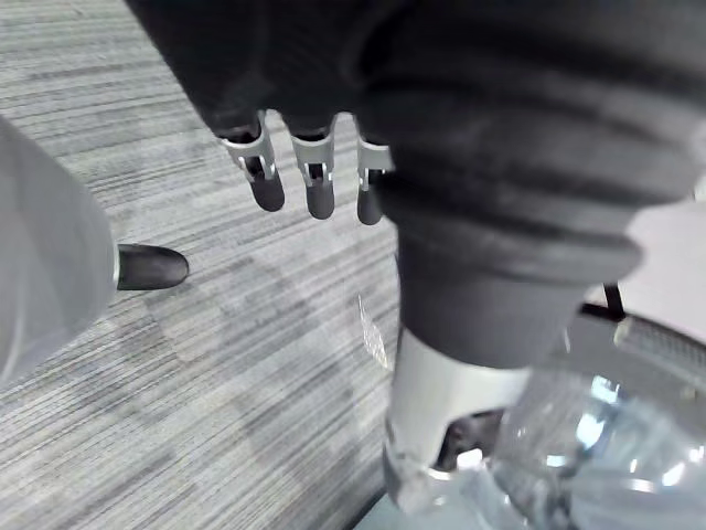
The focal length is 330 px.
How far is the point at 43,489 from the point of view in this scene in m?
0.42

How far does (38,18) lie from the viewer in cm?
43.6

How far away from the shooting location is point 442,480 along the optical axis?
9.6 centimetres

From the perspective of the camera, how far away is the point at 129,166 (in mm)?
487

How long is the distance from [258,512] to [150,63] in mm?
743

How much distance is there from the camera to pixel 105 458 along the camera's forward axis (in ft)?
1.50

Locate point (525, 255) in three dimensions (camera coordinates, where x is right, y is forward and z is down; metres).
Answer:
(0.024, 0.050, -0.003)

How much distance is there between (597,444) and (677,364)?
110 mm

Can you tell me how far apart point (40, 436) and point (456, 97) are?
2.021 ft

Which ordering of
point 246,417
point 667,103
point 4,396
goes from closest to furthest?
point 667,103 < point 4,396 < point 246,417

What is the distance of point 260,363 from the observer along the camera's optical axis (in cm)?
57.7

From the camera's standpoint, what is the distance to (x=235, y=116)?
7.5 centimetres

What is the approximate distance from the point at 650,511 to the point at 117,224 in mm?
711

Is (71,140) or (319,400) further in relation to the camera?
(319,400)

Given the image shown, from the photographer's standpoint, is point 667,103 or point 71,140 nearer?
point 667,103

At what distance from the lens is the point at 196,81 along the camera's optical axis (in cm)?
6.2

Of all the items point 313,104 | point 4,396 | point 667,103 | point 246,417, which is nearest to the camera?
point 667,103

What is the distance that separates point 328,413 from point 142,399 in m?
0.31

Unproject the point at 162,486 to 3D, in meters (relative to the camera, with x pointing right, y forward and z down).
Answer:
(-0.295, 0.492, 0.311)

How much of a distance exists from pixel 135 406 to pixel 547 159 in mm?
594

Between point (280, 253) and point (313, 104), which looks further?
point (280, 253)

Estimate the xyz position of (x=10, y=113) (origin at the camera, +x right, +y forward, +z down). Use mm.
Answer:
(-454, 420, -211)

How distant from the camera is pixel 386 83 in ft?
0.17
